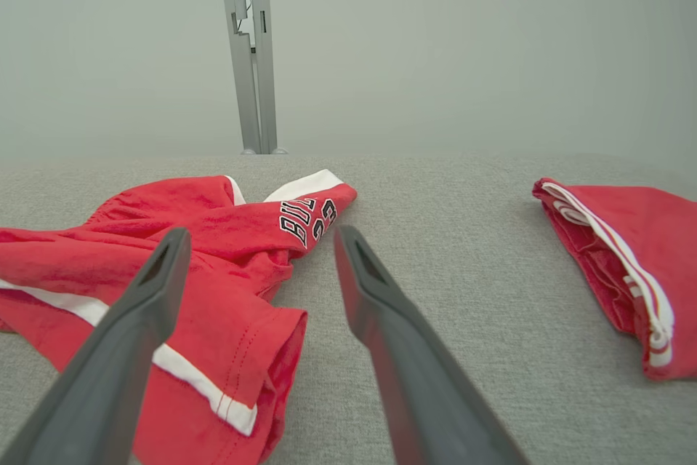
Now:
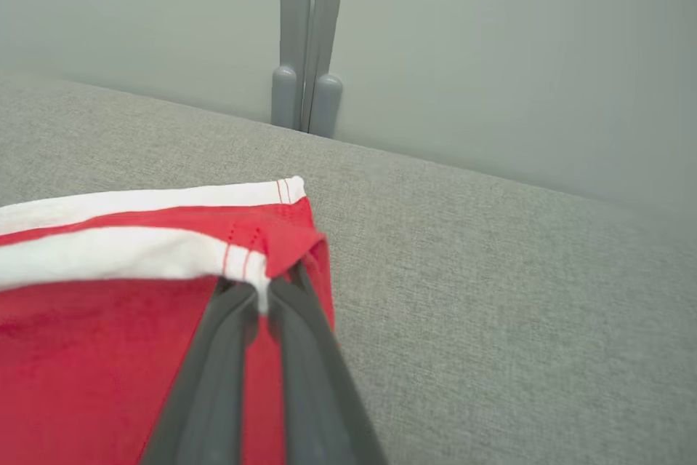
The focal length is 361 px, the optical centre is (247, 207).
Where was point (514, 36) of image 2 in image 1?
[393, 86]
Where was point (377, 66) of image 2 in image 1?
[318, 126]
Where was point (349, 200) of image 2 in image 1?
[314, 157]
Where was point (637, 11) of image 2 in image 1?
[454, 54]
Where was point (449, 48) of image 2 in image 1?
[358, 103]
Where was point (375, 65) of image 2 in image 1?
[316, 125]
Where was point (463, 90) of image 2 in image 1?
[377, 128]
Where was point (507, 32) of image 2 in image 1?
[388, 85]
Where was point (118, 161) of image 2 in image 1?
[171, 165]
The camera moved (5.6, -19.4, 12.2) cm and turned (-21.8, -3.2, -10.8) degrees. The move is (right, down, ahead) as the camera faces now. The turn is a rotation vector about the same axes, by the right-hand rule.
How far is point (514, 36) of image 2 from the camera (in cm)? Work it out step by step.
Same point in image 1: (393, 86)
Lens distortion: too large to triangulate
Estimated depth ≈ 39.5 cm
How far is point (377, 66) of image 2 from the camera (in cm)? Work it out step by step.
Same point in image 1: (318, 126)
Lens distortion: small
Without the rotation = (318, 126) rotated by (21.8, 3.2, 10.8) degrees = (385, -21)
Parallax in y = -21 - 66 = -87 px
Pixels from centre = -21 - 207 = -228 px
Depth = (focal length * move down - pixels from centre * move ahead) / parallax = (361 * (-19.4) - (-228) * 12.2) / (-87) = (-7003.4 - (-2781.6)) / (-87) = -4221.8 / (-87) = 48.5 cm
